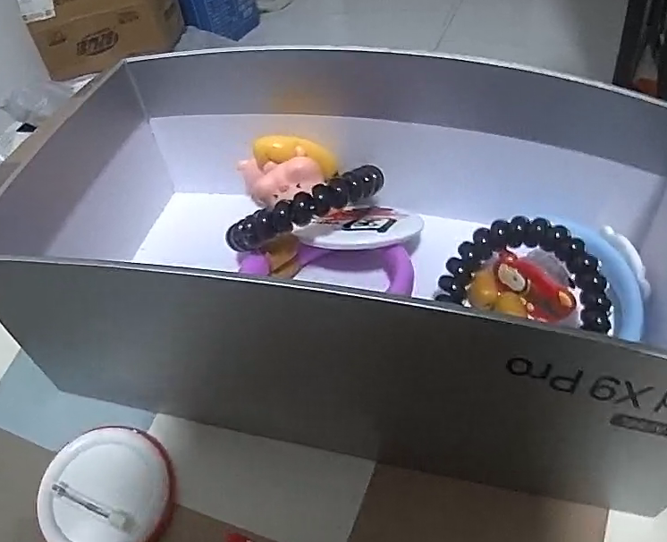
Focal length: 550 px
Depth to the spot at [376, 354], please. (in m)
About 0.100 m from the camera.
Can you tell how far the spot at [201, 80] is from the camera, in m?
Depth: 0.175 m.
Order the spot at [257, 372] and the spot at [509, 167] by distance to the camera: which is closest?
The spot at [257, 372] is nearer.
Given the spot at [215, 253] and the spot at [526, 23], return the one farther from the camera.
The more distant is the spot at [526, 23].
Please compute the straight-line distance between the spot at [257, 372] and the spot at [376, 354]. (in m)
The distance is about 0.030 m.
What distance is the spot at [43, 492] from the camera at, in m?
I'd estimate 0.130 m.
